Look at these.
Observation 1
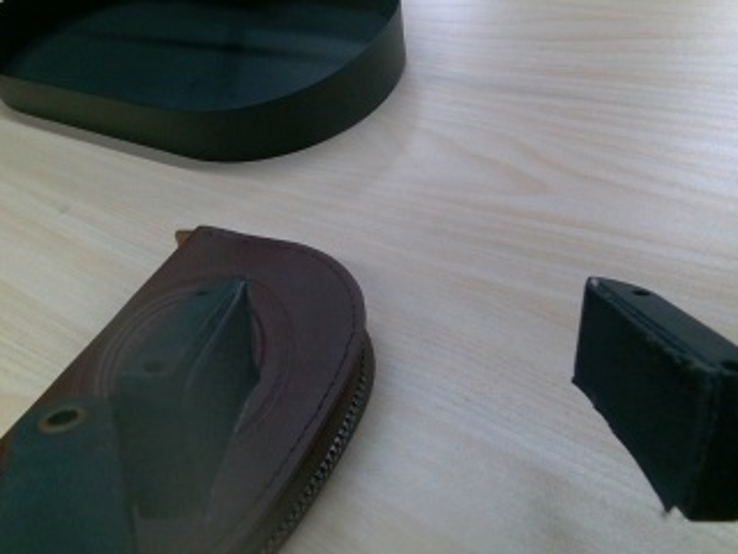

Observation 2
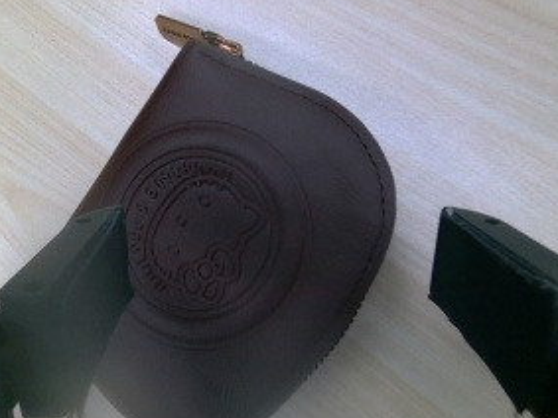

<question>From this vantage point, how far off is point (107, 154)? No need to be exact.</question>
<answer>about 0.15 m</answer>
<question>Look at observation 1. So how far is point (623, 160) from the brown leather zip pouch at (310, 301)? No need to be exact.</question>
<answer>about 0.14 m</answer>
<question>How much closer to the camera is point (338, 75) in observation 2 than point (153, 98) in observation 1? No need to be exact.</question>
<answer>0.15 m</answer>
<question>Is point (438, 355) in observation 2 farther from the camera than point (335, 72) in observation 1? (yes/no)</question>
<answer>no</answer>
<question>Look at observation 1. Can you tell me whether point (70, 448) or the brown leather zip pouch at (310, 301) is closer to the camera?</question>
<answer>point (70, 448)</answer>
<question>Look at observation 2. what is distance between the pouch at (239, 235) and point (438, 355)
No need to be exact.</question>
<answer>about 0.07 m</answer>
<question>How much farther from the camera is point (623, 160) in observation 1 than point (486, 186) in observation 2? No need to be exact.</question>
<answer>0.06 m</answer>
